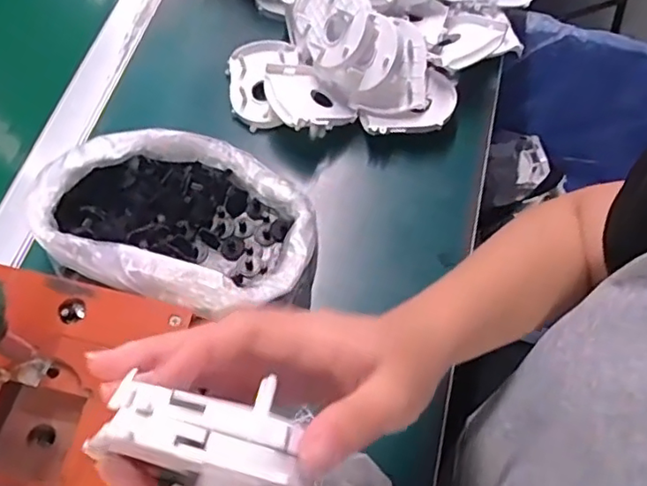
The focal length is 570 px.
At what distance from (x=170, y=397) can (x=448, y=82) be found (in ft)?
1.293

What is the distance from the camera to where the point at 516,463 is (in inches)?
13.37

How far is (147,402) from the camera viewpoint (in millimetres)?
204

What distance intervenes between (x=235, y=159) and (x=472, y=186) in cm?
20.7

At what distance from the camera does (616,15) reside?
4.332 feet

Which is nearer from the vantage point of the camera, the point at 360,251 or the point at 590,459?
the point at 590,459

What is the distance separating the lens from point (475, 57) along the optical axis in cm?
48.7

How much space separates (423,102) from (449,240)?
12.2cm

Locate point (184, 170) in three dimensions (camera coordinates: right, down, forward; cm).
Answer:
(-11.7, -6.1, 48.2)

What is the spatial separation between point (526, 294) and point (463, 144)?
208 millimetres

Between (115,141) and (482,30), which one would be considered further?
(482,30)

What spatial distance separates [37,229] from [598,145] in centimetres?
82.3

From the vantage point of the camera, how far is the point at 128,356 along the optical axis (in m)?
0.224

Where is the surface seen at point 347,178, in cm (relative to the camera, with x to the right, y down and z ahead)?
(2.1, -5.6, 49.3)

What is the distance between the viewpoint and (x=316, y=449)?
206 millimetres

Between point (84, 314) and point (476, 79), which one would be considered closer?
point (84, 314)

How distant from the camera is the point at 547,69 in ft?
2.649

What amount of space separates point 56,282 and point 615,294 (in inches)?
13.46

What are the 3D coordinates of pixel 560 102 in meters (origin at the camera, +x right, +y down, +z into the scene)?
(0.349, -0.206, 0.845)

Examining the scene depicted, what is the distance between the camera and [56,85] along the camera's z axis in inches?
82.00

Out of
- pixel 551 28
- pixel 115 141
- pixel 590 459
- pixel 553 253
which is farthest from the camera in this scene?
pixel 551 28

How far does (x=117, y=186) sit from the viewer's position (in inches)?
18.30

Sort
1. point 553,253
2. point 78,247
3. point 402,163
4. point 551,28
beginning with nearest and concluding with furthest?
1. point 553,253
2. point 78,247
3. point 402,163
4. point 551,28
